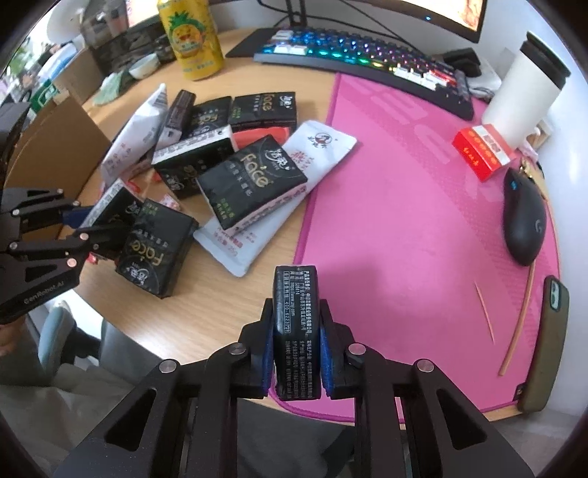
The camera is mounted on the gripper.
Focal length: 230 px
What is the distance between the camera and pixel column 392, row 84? 19.2 cm
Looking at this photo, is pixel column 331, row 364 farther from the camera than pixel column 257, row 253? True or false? false
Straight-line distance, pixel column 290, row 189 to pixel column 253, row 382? 11.3 cm
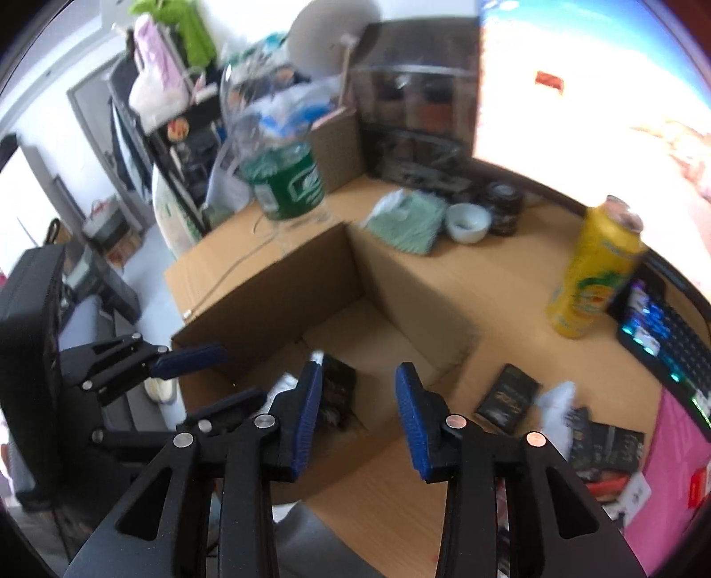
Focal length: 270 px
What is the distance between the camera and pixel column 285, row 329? 31.7 cm
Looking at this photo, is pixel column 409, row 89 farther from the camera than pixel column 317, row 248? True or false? true
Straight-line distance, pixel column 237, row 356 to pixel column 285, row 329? 6.6 cm
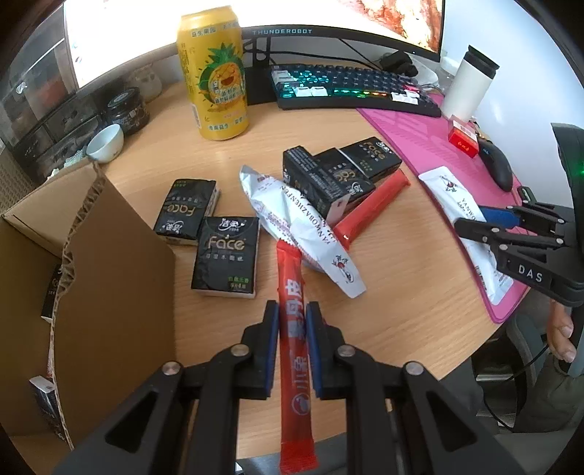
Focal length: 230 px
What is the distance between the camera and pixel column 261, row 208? 16.2 cm
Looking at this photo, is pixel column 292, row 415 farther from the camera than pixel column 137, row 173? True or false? false
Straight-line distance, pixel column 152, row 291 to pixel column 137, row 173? 16.7 cm
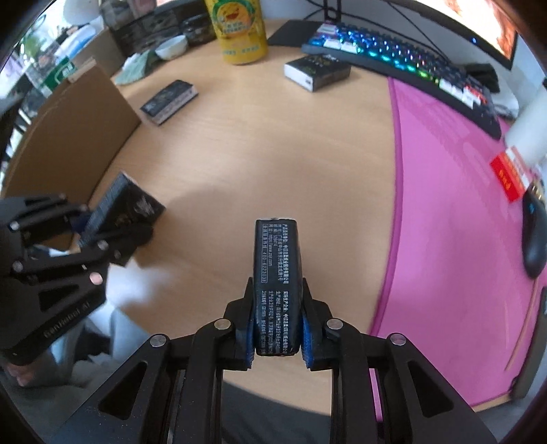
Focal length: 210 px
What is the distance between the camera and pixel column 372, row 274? 13.3 cm
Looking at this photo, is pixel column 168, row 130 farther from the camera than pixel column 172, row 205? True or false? true
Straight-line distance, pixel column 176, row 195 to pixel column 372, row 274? 17.4 cm
